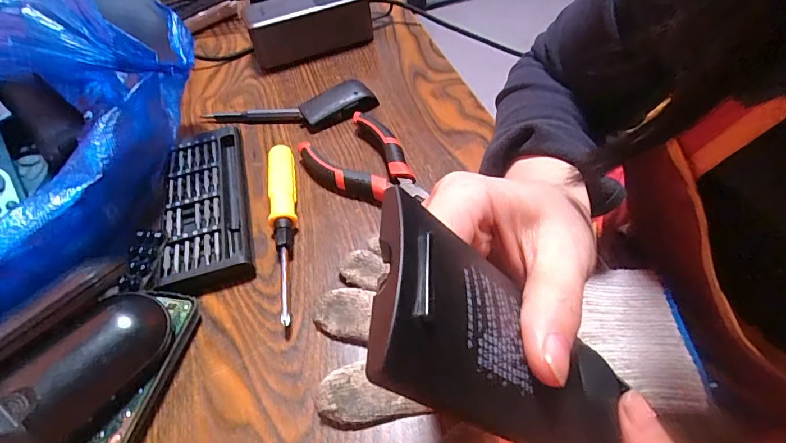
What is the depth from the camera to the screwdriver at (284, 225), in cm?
31.3
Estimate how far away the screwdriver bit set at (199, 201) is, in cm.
33.0
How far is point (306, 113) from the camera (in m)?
0.39
